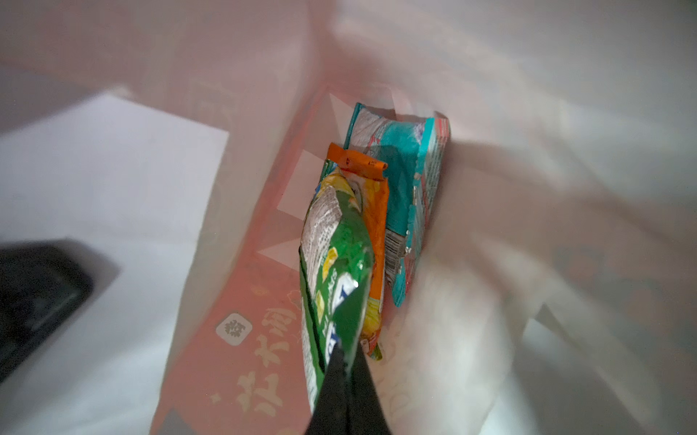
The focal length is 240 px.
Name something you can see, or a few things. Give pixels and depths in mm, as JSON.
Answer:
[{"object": "orange packet", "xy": [374, 211], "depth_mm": 181}, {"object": "small green packet", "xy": [336, 263], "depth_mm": 104}]

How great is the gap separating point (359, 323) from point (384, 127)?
0.509 ft

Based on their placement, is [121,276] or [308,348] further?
[308,348]

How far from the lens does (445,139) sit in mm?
176

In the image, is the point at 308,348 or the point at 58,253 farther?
the point at 308,348

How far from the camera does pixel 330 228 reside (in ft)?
0.388

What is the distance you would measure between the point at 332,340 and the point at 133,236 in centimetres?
6.9

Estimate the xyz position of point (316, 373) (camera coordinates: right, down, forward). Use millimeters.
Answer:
(-12, 60, 99)

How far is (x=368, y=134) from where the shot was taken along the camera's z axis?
0.209 m

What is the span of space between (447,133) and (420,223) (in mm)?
63

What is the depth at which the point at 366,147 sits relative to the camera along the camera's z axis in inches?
8.23

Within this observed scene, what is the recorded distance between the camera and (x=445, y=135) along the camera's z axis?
0.570 feet

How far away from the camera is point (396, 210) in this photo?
0.618ft

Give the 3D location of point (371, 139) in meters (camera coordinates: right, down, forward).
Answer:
(0.020, -0.059, 0.207)

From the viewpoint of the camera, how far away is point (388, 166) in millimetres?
192

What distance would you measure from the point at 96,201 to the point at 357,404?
81mm

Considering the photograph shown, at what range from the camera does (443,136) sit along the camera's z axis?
0.173m

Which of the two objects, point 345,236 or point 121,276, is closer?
point 121,276
